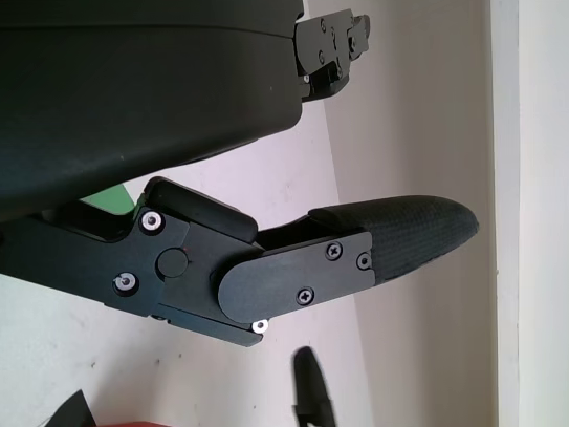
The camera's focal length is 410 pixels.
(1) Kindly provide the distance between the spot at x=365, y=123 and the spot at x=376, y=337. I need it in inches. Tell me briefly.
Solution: Straight line: 14.2 inches.
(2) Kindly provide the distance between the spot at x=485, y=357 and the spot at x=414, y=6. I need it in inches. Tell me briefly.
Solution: Straight line: 20.9 inches.
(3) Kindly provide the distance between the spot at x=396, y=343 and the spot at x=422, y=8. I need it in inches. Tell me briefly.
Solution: Straight line: 20.1 inches.
